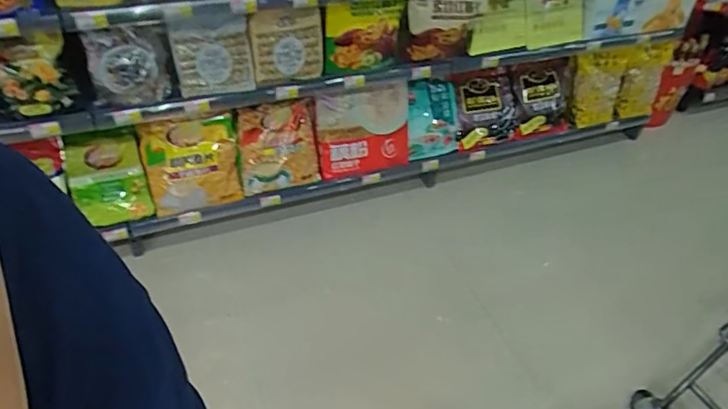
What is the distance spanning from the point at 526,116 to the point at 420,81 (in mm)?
724

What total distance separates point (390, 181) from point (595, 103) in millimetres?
1241

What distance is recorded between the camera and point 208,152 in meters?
1.595

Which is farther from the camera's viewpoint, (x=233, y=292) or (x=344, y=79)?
(x=233, y=292)

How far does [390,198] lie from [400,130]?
38.8 centimetres

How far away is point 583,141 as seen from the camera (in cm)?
271.7

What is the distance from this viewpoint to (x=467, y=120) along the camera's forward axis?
2.154 meters

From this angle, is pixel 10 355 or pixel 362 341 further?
pixel 362 341

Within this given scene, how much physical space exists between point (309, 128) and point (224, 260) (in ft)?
1.806

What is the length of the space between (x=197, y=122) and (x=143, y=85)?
205 millimetres

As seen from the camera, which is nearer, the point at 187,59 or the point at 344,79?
the point at 187,59

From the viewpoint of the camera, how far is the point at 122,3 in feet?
4.024

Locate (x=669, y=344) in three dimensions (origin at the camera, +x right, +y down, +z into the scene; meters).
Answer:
(1.179, 0.539, 2.007)

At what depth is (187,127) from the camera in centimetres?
153.4

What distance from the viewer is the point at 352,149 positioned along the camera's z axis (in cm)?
179.8

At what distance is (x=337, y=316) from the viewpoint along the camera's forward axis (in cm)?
206.7

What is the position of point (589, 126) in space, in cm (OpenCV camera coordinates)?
(115.2, -39.9, 265.8)

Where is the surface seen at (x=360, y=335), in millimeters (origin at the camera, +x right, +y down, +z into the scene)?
(-16, 516, 2048)

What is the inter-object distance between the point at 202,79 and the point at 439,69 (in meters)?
0.817

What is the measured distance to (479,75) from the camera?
211.1cm

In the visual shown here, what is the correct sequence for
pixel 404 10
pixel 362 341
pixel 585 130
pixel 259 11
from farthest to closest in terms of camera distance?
pixel 585 130 → pixel 362 341 → pixel 404 10 → pixel 259 11

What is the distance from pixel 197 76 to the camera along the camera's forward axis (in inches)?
56.61

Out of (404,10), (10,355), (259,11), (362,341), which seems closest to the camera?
(10,355)
